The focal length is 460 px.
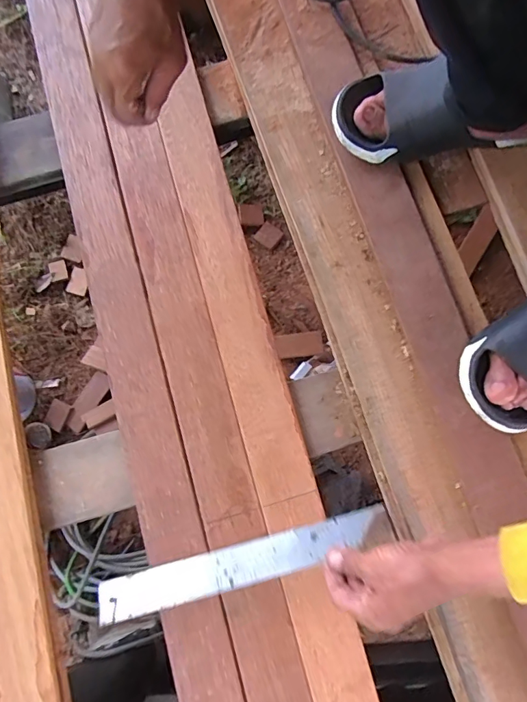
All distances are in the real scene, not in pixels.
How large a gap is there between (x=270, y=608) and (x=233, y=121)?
0.58m

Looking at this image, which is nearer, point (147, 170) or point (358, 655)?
point (358, 655)

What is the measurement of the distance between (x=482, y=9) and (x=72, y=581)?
4.547 ft

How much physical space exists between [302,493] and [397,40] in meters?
0.58

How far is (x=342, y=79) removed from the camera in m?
0.56

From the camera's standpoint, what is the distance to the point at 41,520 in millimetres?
526

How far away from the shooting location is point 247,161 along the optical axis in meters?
1.41

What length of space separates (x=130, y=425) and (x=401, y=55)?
0.57 meters

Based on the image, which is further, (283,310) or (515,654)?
(283,310)

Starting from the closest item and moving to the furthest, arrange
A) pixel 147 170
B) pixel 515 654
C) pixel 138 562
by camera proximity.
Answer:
pixel 515 654
pixel 147 170
pixel 138 562

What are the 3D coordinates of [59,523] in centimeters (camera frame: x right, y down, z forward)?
(-23.4, 19.8, 52.2)

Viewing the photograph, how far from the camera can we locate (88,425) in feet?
4.13

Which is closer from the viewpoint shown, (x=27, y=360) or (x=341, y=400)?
(x=341, y=400)

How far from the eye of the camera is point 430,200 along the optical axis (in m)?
0.54

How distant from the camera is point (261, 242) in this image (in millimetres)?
1369

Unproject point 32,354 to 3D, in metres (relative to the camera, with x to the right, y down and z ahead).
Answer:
(-0.687, 0.011, 1.355)

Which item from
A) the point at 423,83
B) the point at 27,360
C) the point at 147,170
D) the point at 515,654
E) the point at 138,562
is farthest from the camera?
the point at 27,360

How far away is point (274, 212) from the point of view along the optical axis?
137.8 centimetres

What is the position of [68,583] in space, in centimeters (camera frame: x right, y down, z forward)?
(-50.3, 59.8, 117.2)

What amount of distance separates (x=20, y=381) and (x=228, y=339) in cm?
101.6

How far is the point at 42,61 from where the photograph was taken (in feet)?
1.98

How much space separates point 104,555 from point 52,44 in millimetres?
1118

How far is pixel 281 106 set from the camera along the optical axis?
56.3 cm
